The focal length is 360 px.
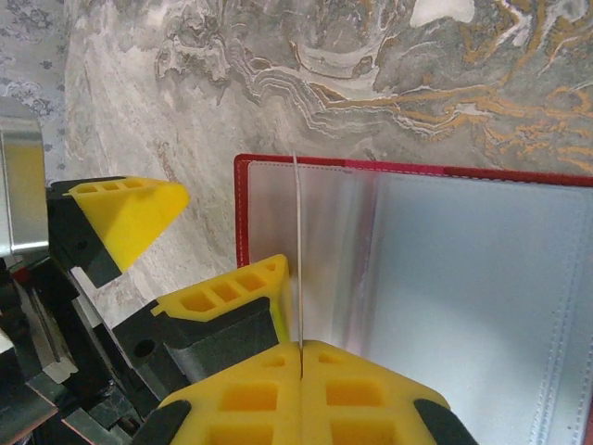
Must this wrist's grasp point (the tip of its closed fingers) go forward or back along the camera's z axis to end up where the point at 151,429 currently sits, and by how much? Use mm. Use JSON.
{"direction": "back", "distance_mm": 37}

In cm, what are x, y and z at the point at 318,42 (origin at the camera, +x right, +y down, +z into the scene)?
(0.9, -7.7, 15.3)

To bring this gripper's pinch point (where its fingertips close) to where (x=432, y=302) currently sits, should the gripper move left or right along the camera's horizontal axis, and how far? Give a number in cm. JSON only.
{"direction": "right", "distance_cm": 4.5}

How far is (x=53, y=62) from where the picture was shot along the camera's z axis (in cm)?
50.8

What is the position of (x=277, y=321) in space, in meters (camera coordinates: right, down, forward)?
(-0.008, 0.037, 0.136)

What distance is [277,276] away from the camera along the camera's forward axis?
0.480ft

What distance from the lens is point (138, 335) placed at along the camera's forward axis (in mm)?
111

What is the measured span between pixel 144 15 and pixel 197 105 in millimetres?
117

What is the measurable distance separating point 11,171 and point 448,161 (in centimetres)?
13.2

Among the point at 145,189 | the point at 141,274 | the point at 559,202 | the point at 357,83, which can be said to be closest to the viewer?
the point at 559,202

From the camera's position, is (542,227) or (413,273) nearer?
(542,227)

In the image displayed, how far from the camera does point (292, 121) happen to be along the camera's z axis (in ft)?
0.550

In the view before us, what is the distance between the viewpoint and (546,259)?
98 millimetres

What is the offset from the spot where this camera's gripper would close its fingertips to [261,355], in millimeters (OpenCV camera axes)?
(-9, -5, -11)

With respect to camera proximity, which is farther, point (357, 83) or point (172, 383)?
point (357, 83)

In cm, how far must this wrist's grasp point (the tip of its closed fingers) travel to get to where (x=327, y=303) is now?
6.5

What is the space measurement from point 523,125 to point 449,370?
8.0 cm

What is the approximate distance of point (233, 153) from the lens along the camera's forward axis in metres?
0.204

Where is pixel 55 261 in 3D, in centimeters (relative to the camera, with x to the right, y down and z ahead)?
(-9.7, 1.6, 14.4)

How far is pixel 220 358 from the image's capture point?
0.119 m

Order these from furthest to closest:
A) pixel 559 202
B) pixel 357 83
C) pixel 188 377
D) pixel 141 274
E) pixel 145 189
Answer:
pixel 141 274 → pixel 145 189 → pixel 357 83 → pixel 188 377 → pixel 559 202

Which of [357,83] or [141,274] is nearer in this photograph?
[357,83]

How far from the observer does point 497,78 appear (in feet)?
0.342

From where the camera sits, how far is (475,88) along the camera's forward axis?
109 mm

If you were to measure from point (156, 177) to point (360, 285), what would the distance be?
0.669 ft

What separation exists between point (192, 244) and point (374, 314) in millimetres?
148

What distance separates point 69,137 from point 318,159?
46.4cm
